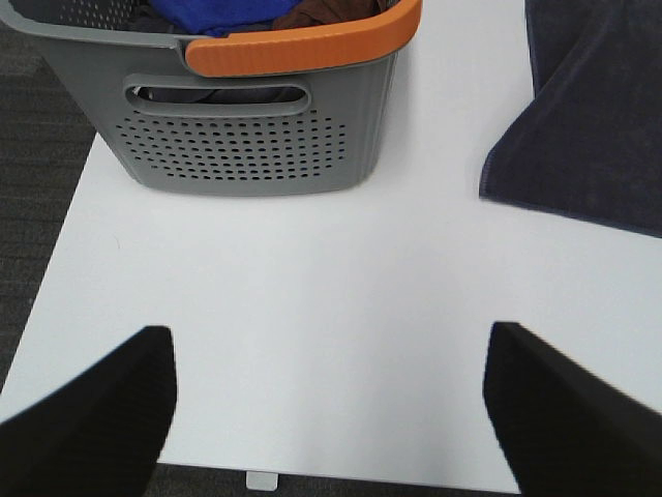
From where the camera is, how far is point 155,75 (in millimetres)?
311

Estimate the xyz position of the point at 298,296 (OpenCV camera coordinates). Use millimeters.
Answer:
(-25, 57, 414)

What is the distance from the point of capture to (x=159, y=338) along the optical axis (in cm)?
10.8

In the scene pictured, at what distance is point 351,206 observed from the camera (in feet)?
1.491

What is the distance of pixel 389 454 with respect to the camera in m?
0.357

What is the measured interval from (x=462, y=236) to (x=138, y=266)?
0.276 m

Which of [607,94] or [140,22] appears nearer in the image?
[140,22]

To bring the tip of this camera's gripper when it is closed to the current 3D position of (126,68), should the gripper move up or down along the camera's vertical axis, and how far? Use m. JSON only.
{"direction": "up", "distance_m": 0.126}

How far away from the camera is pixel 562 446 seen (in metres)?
0.088

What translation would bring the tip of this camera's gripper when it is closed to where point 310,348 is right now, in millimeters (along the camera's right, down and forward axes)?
(-14, 63, 273)

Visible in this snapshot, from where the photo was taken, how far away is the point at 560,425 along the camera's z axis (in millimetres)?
88

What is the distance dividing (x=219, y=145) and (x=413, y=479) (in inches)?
10.72

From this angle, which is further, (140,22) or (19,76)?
(19,76)

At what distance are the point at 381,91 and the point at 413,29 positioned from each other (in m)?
0.054

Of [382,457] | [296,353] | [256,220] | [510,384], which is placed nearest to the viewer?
[510,384]

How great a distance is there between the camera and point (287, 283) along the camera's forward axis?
0.420 m

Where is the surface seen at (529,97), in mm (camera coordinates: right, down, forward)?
(200, -128, 515)

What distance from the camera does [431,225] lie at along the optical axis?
445mm

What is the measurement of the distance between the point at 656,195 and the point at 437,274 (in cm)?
21.4

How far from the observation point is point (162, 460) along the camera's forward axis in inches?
14.10

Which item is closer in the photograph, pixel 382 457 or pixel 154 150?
pixel 382 457

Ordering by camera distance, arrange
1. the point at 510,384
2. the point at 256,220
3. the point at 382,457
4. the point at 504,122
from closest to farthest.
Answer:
the point at 510,384 < the point at 382,457 < the point at 256,220 < the point at 504,122

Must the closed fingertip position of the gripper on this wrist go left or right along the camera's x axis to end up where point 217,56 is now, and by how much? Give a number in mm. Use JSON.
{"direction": "left", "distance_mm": 62}

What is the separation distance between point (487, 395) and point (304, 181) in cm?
32.8

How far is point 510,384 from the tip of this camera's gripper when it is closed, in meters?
0.040

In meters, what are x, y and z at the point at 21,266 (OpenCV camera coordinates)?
(-0.687, 0.091, 1.151)

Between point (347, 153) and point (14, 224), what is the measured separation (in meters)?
1.095
